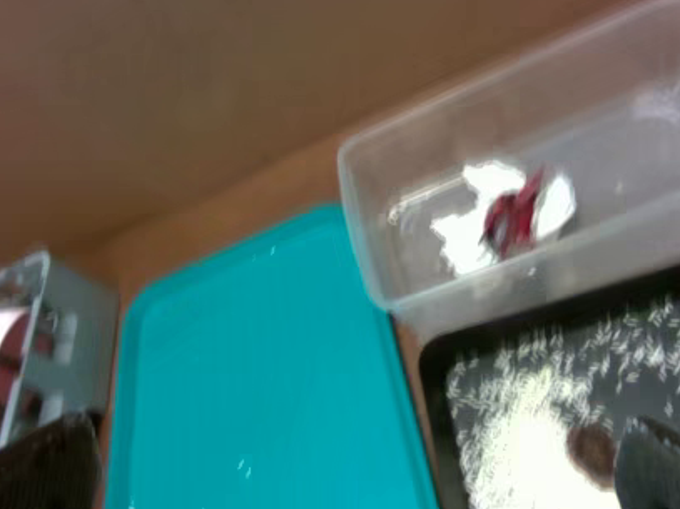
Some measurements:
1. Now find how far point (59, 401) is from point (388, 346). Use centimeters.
About 33.5 cm
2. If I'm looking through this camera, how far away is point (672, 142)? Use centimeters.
About 46.1 cm
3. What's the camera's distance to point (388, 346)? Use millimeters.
About 474 mm
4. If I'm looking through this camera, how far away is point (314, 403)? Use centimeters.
About 48.3 cm
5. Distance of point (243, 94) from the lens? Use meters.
About 0.614 m
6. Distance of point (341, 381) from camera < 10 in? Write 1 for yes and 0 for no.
0
